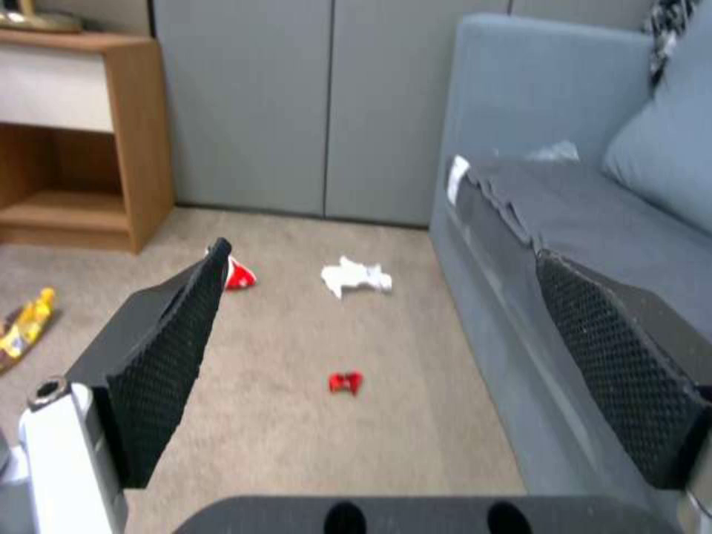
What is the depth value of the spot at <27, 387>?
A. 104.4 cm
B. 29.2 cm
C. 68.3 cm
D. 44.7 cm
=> C
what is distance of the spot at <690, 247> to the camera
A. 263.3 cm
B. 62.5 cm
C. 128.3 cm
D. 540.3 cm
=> B
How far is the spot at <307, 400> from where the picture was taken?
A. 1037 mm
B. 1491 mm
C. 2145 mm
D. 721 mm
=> D
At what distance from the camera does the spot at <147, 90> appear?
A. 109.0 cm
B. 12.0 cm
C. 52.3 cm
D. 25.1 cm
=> A
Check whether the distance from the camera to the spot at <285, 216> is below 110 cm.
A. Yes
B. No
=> B
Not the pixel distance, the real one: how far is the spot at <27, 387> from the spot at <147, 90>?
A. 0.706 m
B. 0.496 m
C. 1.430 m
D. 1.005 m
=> A
